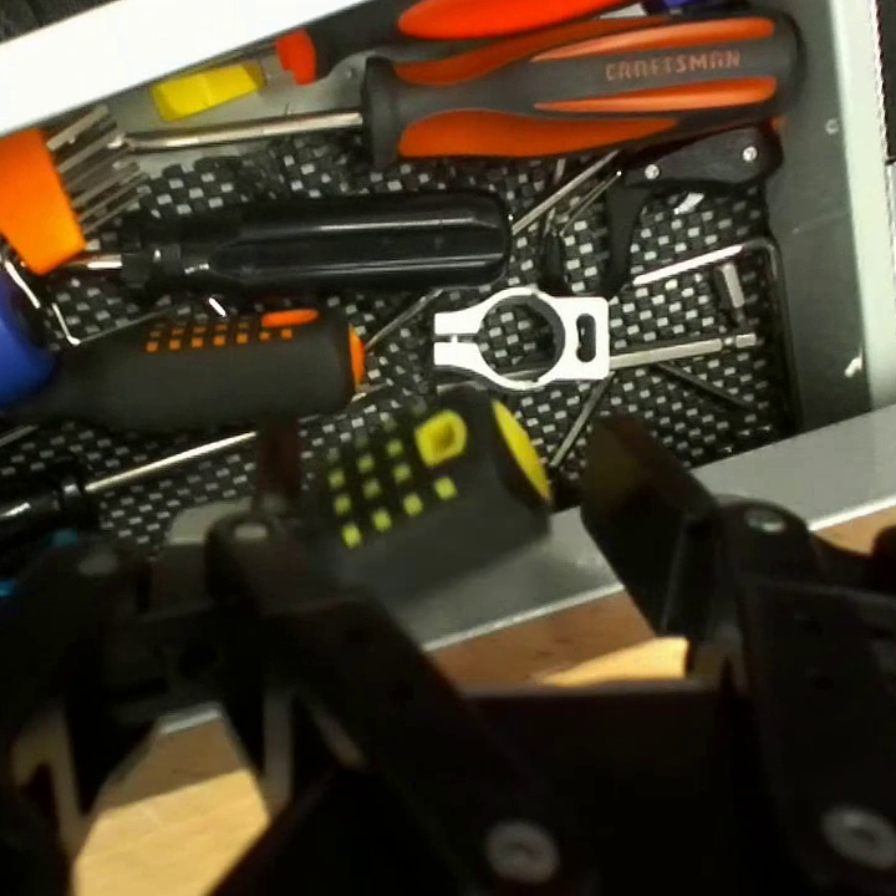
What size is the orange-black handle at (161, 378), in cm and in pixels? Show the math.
Real size ~ 10.0 cm
Opposite edges: (41, 389), (363, 361)
Apparent size = sqrt((363 - 41)**2 + (389 - 361)**2) = 323 px
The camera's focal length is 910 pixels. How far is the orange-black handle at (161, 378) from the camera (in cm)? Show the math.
Depth = focal length * real size / apparent size = 910 * 10.0 / 323 = 28.2 cm
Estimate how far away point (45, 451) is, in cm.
31.9
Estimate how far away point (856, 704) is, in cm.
8.1
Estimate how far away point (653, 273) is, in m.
0.311
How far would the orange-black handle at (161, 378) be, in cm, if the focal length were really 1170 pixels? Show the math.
Depth = focal length * real size / apparent size = 1170 * 10.0 / 323 = 36.2 cm
